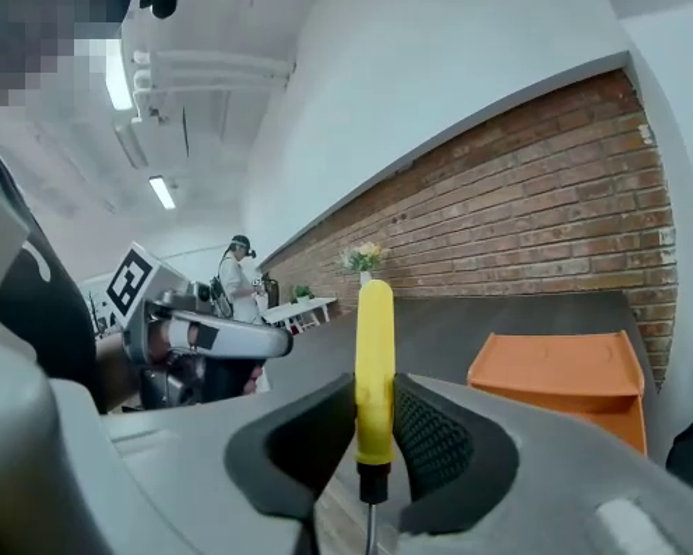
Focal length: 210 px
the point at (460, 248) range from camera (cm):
81.3
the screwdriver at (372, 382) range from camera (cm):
10.7
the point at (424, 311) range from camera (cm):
84.0
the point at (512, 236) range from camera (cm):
61.9
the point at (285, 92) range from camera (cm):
154.4
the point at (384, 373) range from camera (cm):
10.8
